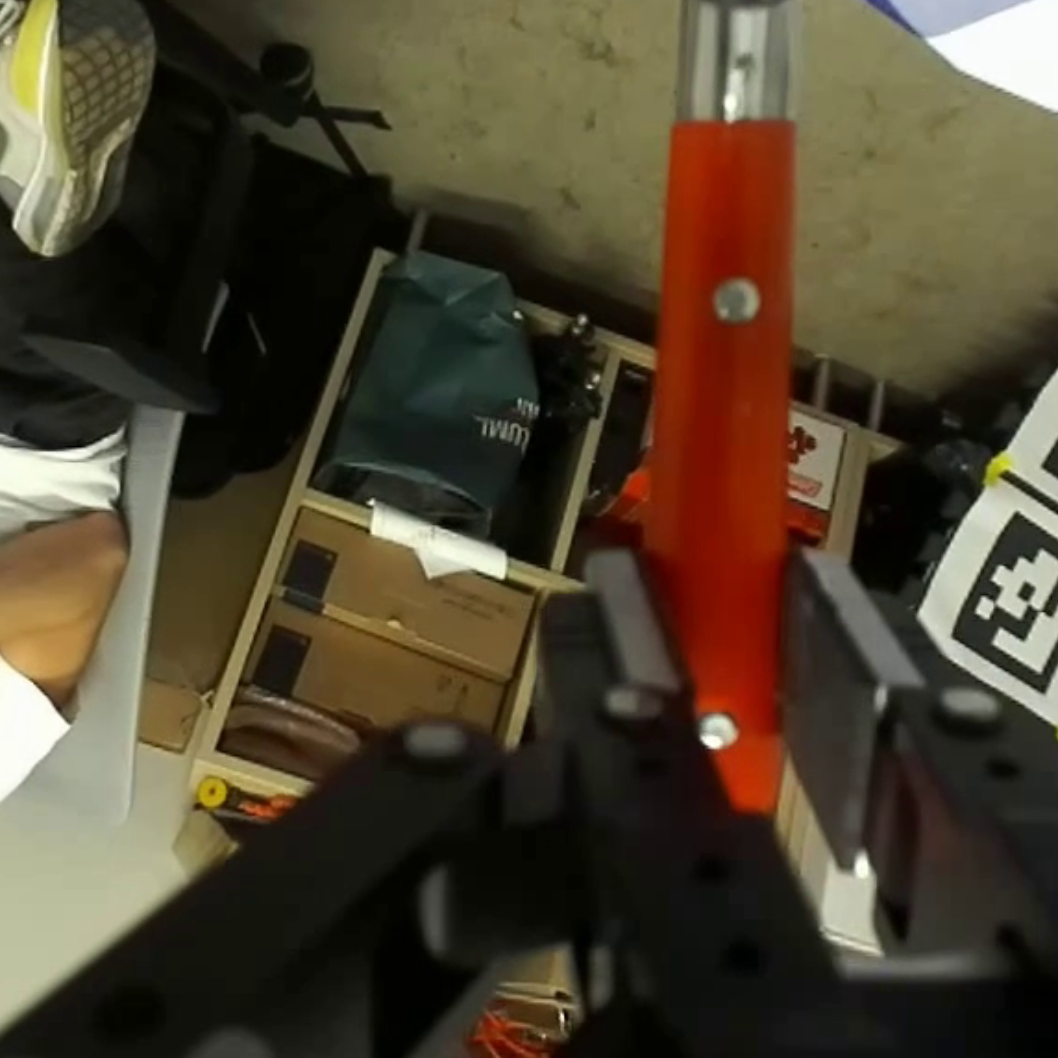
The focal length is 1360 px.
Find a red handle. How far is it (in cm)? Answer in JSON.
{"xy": [722, 391], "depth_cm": 15.5}
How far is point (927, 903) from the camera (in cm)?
11.0
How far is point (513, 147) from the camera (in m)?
1.666
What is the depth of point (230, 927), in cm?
9.9
